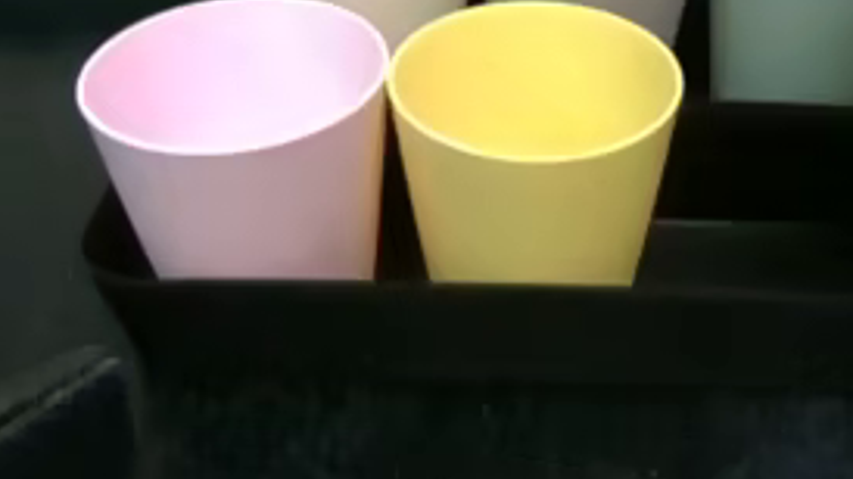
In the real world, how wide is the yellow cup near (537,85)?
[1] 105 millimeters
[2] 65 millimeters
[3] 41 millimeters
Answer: [2]
